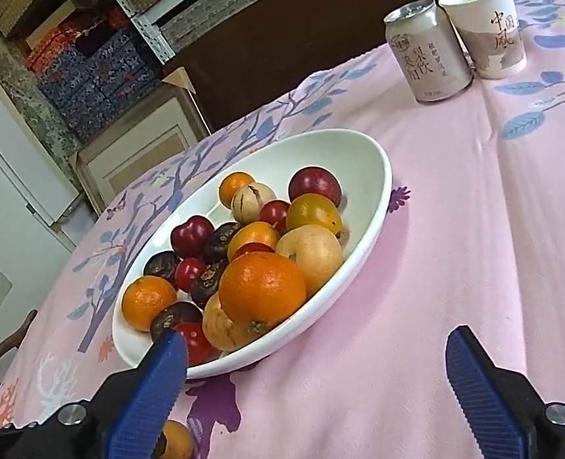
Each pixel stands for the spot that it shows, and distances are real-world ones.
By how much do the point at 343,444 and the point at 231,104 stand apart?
46.20 inches

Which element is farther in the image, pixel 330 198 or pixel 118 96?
pixel 118 96

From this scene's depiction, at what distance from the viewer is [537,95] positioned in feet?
0.867

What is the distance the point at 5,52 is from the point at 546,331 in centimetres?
188.7

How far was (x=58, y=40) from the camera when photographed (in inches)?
51.82

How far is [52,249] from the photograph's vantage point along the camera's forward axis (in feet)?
4.551

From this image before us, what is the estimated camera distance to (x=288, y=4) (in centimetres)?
102.1

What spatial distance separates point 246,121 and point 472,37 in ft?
1.219

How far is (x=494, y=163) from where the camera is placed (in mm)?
247

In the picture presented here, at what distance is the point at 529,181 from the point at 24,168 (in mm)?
1628

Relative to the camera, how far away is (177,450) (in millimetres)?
203

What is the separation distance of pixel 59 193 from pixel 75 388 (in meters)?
1.349

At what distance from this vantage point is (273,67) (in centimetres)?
113.2

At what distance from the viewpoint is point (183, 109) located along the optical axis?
1231 millimetres

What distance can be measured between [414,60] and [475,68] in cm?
7.0

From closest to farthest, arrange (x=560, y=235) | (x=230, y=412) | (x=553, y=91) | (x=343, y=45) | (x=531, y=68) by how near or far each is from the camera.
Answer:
(x=560, y=235) < (x=230, y=412) < (x=553, y=91) < (x=531, y=68) < (x=343, y=45)

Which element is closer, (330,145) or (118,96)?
(330,145)

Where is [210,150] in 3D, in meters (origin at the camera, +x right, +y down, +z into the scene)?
(-0.109, -0.117, 0.596)

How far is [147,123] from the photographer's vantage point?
1294 mm

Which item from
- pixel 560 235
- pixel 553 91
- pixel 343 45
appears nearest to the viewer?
pixel 560 235

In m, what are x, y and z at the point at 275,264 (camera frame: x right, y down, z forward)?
(-0.004, 0.018, 0.204)

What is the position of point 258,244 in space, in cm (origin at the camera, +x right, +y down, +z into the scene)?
(-1.6, 1.0, 26.6)

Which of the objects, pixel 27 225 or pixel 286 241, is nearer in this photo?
pixel 286 241
